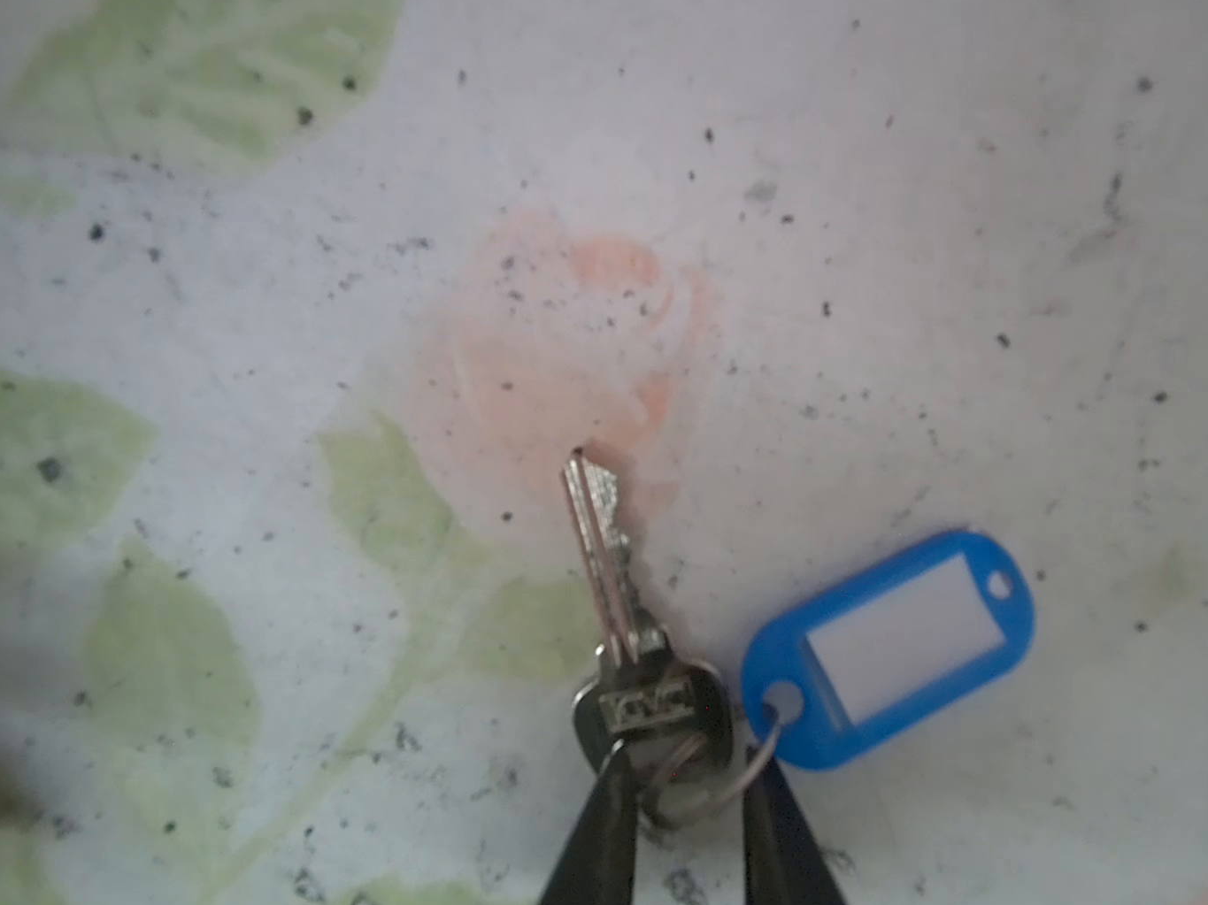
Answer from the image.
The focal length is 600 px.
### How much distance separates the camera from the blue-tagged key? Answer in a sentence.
It's roughly 98 mm from the lens.

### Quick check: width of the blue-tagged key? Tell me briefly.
About 26 mm.

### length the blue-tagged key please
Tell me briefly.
Roughly 45 mm at its longest.

